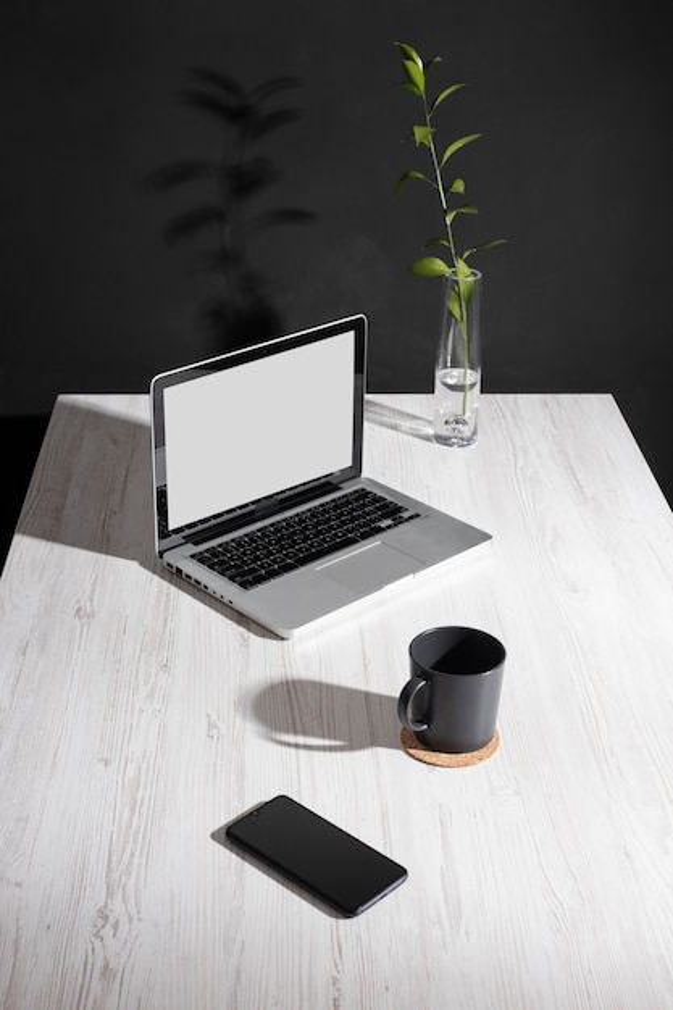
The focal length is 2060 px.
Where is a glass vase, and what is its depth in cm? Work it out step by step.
Location: (459, 362)
Edges: (454, 444), (462, 278)
Size in pixels = √((462 − 454)² + (444 − 278)²) = 166 px
Real size ≈ 20.1 cm
Depth = focal length × real size ÷ size in pixels = 2060 × 20.1 ÷ 166 = 249.4 cm
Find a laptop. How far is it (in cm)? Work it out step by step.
Location: (286, 483)
Edges: (196, 363), (370, 596)
Size in pixels = √((370 − 196)² + (596 − 363)²) = 291 px
Real size ≈ 31.1 cm
Depth = focal length × real size ÷ size in pixels = 2060 × 31.1 ÷ 291 = 220.2 cm
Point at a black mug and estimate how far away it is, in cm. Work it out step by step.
Location: (452, 689)
Edges: (443, 751), (462, 628)
Size in pixels = √((462 − 443)² + (751 − 628)²) = 124 px
Real size ≈ 11.3 cm
Depth = focal length × real size ÷ size in pixels = 2060 × 11.3 ÷ 124 = 187.7 cm
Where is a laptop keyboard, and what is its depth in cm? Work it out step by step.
Location: (304, 538)
Edges: (210, 568), (417, 512)
Size in pixels = √((417 − 210)² + (568 − 512)²) = 214 px
Real size ≈ 23.0 cm
Depth = focal length × real size ÷ size in pixels = 2060 × 23.0 ÷ 214 = 221.4 cm
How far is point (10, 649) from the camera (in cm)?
204.2
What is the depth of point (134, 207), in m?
2.609
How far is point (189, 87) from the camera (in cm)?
254.2
